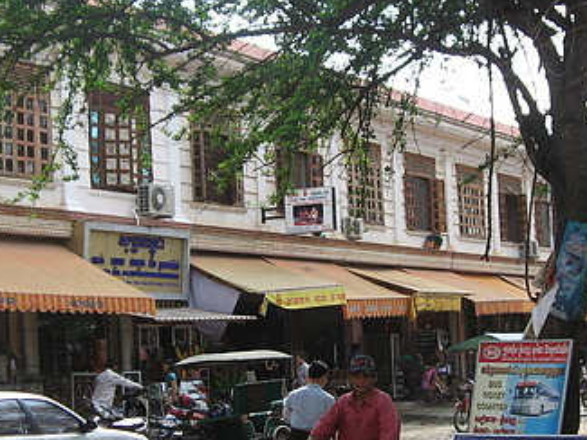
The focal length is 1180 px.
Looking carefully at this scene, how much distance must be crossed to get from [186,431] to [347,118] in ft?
20.4

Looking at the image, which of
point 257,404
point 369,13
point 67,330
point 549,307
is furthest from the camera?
point 67,330

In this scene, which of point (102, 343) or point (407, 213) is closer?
point (102, 343)

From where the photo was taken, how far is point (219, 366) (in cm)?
2442

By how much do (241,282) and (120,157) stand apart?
3660mm

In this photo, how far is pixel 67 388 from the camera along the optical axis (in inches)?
889

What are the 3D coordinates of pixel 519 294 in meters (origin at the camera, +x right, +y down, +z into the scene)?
(6.73, 2.24, 35.00)

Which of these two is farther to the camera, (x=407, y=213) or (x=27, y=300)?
(x=407, y=213)

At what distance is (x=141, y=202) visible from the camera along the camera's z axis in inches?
947

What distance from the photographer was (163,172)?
25.3m

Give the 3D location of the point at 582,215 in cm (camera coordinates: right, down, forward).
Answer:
(227, -4, 921)

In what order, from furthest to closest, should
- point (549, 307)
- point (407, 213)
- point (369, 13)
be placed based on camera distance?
point (407, 213), point (369, 13), point (549, 307)

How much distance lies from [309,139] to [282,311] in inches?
701

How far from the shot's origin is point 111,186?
78.7ft

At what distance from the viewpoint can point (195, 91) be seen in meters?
12.0

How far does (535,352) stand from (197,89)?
5.15 metres

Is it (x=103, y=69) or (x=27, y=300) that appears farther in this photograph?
(x=27, y=300)

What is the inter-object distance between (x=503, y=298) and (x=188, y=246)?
38.7 feet

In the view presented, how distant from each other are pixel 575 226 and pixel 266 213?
755 inches

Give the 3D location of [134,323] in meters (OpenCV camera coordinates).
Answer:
(-3.28, 2.14, 24.39)

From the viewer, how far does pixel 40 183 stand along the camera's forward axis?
12810 millimetres

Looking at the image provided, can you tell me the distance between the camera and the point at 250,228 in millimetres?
27685

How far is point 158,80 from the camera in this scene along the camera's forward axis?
38.4 feet
